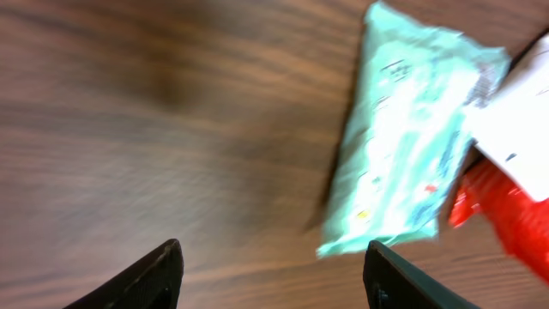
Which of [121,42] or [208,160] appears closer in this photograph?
[121,42]

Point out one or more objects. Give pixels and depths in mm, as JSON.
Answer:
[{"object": "red wrapper", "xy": [497, 210], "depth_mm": 181}, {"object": "counter", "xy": [129, 129], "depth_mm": 124}, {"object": "white tube", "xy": [524, 108], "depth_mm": 153}, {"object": "mint-green packet", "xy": [403, 129], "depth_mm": 153}]

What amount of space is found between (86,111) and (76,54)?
2.3cm

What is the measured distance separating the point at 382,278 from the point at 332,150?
91 mm

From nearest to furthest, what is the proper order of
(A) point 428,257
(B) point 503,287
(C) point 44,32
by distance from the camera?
(C) point 44,32, (A) point 428,257, (B) point 503,287

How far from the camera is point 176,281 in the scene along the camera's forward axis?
0.09 m

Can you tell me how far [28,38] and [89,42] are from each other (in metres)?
0.02

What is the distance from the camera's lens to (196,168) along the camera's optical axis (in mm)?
142

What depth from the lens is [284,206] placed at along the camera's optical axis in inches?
6.70

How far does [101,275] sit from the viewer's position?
155 mm

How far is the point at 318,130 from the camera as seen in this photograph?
0.503 ft

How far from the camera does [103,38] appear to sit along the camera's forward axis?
10.7 centimetres

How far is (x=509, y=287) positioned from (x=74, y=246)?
42.9 cm

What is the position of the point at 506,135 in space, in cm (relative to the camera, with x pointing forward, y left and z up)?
(15.9, -13.5, 1.1)

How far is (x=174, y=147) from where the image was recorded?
13.4 centimetres

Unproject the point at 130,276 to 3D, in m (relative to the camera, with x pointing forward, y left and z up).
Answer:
(0.067, 0.034, -0.030)

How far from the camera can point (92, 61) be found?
10.9cm

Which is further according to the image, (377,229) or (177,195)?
(377,229)
